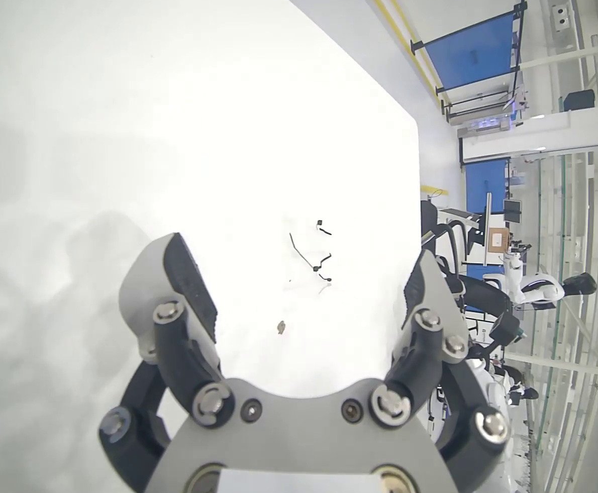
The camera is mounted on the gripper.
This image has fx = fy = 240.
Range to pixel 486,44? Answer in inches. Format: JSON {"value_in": 102.1}
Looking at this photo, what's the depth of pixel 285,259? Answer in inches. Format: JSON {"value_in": 10.1}
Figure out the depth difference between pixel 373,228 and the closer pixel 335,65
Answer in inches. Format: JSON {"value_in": 4.4}
